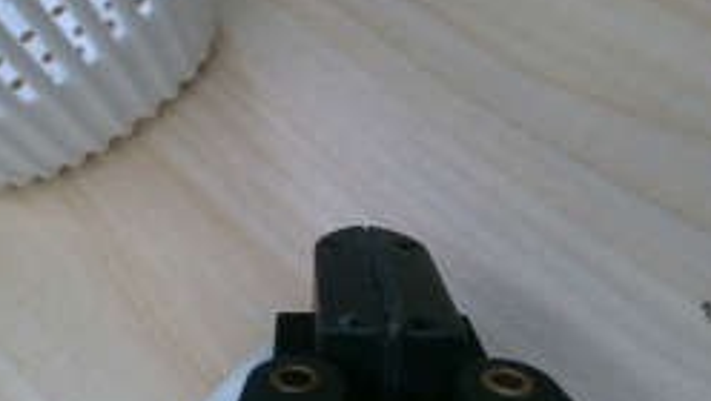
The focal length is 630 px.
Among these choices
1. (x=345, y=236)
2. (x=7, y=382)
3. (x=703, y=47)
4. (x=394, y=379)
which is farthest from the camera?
(x=703, y=47)

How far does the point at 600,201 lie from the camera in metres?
0.145

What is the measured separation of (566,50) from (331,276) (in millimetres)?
106

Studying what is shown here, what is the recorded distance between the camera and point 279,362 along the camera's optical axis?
0.238ft

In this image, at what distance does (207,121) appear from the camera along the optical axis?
16.4 cm

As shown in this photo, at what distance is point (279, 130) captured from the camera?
0.161 metres

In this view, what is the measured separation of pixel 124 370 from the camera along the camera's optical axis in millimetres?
137

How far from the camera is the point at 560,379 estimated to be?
0.423ft

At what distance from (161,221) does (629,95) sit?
11.8 cm

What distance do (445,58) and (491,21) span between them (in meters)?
0.017

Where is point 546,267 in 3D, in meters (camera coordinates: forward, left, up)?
(0.140, -0.041, -0.015)

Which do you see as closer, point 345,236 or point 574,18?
point 345,236

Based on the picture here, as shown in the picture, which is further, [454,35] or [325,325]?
[454,35]

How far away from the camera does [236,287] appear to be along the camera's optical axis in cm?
14.3

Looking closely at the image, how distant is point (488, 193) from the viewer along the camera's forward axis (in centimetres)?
14.8

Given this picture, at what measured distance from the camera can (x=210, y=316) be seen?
141mm

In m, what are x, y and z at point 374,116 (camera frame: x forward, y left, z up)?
(0.160, -0.004, 0.021)

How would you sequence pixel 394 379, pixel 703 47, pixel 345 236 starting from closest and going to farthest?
pixel 394 379
pixel 345 236
pixel 703 47

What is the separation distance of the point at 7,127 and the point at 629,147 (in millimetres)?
141

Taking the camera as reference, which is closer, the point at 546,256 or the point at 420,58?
the point at 546,256

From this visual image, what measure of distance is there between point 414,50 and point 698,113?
0.226 ft

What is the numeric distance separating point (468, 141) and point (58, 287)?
4.20 inches

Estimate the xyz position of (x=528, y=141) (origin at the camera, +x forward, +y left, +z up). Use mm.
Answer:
(153, -41, 14)
